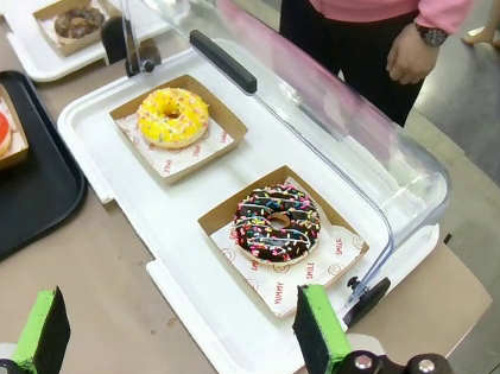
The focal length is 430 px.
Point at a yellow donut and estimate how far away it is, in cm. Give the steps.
Position in the image: (172, 115)
Edges: (138, 118), (208, 118)
Size in pixels = 208 − 138 = 70 px
Real size ≈ 8.9 cm
Distance from the camera = focal length × real size / size in pixels = 430 × 8.9 / 70 = 54.7 cm
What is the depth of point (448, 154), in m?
1.555
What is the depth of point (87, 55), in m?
0.652
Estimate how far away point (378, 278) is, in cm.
41.4
